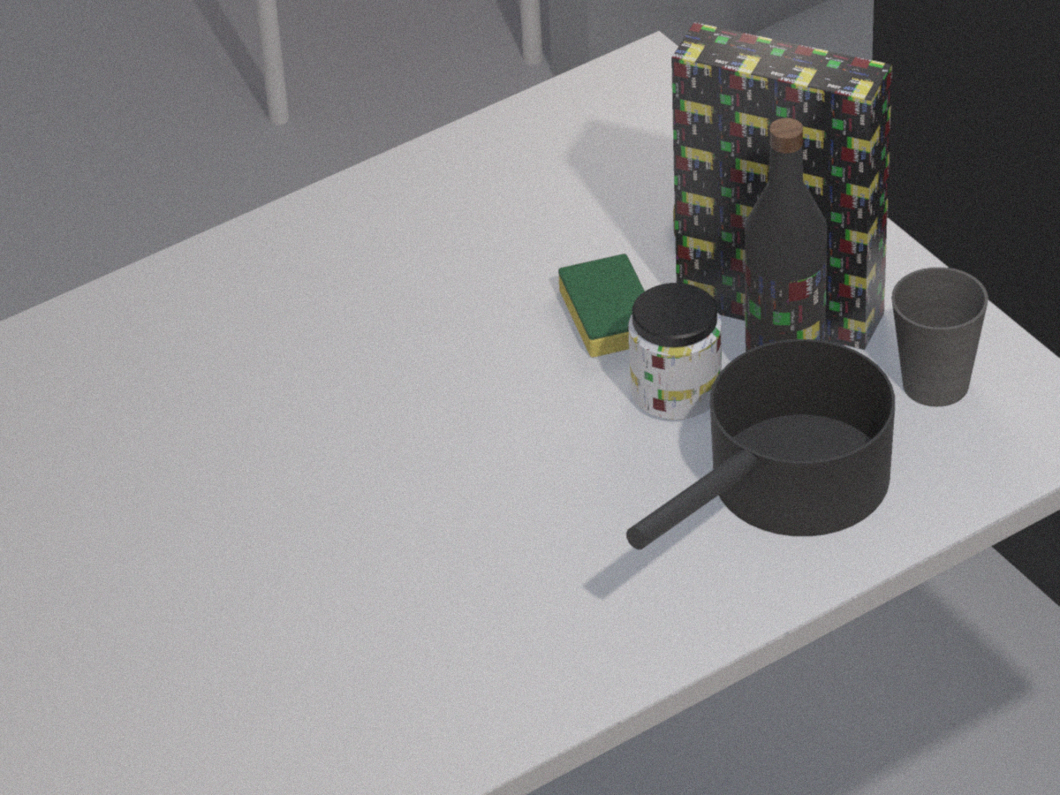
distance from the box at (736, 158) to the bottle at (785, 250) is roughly 0.13 meters
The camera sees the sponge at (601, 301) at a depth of 3.46 meters.
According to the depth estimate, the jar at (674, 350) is 3.31 meters from the camera.
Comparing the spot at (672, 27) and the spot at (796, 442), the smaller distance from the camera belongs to the spot at (796, 442).
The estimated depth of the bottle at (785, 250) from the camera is 3.26 meters.
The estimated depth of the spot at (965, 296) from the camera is 3.35 meters.
